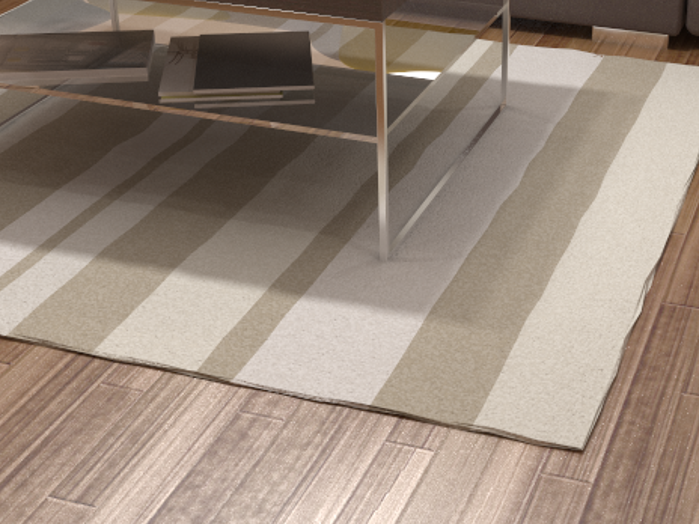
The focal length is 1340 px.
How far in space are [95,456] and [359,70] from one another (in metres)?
1.08

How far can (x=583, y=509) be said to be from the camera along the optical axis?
199 cm

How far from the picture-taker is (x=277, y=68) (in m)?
2.81

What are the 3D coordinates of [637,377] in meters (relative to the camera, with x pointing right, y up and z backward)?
(0.50, -0.20, -2.28)

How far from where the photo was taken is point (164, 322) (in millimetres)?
2482

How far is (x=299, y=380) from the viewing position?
230cm

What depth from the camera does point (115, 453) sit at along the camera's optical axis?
7.08 ft

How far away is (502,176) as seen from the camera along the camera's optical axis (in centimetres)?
298

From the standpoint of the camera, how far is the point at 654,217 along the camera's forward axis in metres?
2.78

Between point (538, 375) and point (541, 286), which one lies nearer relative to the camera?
point (538, 375)

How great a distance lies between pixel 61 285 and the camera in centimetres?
261

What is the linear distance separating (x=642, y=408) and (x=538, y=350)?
230mm

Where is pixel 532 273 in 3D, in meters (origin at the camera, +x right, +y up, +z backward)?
(0.36, -0.02, -2.60)

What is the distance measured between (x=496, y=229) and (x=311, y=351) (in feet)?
1.89

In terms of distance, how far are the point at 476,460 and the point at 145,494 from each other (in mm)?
507

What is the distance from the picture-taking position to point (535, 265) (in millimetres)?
2620

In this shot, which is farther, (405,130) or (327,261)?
(405,130)

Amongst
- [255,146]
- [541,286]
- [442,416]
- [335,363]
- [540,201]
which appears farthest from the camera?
[255,146]

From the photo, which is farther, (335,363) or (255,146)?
(255,146)

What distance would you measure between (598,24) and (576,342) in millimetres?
1596

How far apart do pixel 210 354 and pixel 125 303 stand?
0.83 feet

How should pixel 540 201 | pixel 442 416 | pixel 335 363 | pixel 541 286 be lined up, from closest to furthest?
pixel 442 416, pixel 335 363, pixel 541 286, pixel 540 201

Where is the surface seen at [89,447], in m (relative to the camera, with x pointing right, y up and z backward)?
(-0.41, -0.29, -2.18)
